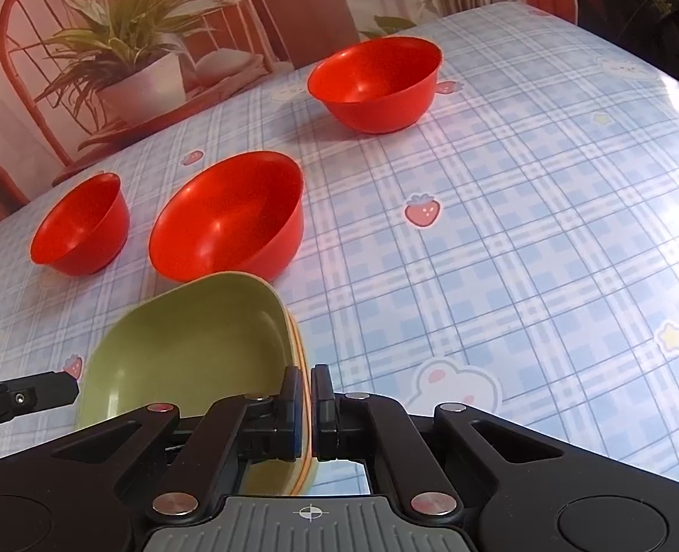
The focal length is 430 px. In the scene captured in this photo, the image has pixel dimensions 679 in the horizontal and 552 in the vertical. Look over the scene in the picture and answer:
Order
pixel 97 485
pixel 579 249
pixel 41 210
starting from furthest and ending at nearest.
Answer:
pixel 41 210
pixel 579 249
pixel 97 485

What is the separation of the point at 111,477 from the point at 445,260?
0.778ft

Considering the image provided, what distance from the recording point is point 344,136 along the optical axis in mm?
380

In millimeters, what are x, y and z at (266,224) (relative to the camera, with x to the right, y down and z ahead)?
(-55, -39, 330)

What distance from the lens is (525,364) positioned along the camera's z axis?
213 mm

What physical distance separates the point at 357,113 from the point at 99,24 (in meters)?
0.460

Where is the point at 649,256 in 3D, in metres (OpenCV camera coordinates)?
(0.190, -0.011, 0.220)

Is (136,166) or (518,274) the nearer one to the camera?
(518,274)

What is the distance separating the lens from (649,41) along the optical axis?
0.500m

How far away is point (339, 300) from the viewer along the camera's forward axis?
27.6 centimetres

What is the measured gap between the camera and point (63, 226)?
397 millimetres

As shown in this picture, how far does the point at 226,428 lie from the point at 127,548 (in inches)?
1.46

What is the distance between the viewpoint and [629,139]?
0.275 m

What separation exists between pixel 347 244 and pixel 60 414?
26.2 centimetres

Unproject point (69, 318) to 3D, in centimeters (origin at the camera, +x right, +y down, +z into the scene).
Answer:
(-25.0, 4.1, 35.4)

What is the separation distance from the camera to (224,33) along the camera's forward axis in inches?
22.20

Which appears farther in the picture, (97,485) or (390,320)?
(390,320)

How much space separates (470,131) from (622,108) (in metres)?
0.141

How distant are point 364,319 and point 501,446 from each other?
18.4 cm

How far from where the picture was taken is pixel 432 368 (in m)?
0.230

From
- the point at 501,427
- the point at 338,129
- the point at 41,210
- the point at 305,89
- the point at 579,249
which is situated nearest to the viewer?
the point at 501,427

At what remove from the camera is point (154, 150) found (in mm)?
503
